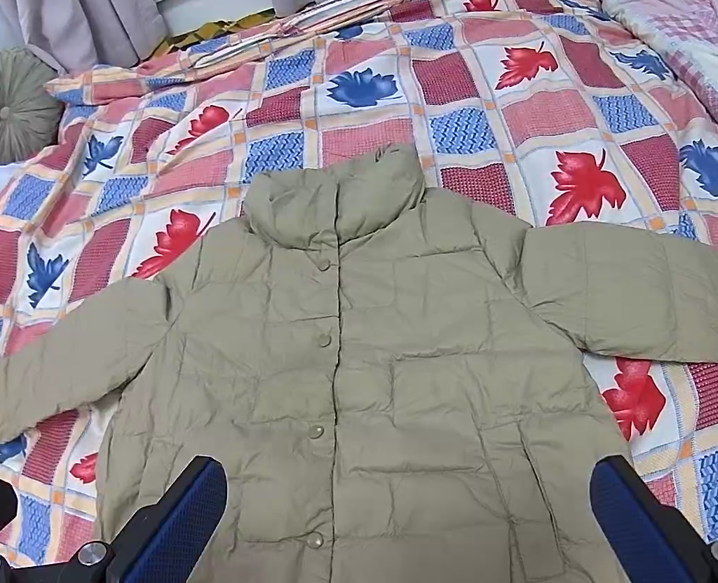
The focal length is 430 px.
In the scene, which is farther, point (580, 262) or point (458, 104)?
point (458, 104)

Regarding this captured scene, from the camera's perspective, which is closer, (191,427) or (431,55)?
(191,427)

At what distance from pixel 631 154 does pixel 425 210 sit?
329 millimetres

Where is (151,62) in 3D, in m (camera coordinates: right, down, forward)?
(-0.515, -0.565, 0.859)

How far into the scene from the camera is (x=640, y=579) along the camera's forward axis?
0.065 metres

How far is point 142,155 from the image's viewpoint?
0.725m

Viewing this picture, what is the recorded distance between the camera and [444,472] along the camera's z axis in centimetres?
34.9

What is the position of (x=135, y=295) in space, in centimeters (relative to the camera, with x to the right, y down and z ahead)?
(-30.5, -0.2, 53.5)

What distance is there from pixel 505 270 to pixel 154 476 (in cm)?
44.3

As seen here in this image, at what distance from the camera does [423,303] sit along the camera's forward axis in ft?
1.500

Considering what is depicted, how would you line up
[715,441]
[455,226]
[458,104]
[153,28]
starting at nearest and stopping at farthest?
1. [715,441]
2. [455,226]
3. [458,104]
4. [153,28]

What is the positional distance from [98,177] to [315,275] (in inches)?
21.77

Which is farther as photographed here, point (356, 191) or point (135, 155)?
point (135, 155)

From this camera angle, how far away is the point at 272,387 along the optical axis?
436 mm

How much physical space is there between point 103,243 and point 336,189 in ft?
1.371

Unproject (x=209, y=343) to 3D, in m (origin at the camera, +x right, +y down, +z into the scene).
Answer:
(-0.177, 0.057, 0.485)

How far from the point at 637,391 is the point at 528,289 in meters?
0.157

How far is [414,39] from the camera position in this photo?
74.2cm

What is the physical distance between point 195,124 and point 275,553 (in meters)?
0.714

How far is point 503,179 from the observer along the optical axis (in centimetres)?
56.0

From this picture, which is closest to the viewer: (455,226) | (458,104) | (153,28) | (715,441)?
(715,441)

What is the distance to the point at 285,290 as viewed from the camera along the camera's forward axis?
1.680 feet

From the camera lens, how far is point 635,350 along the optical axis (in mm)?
361
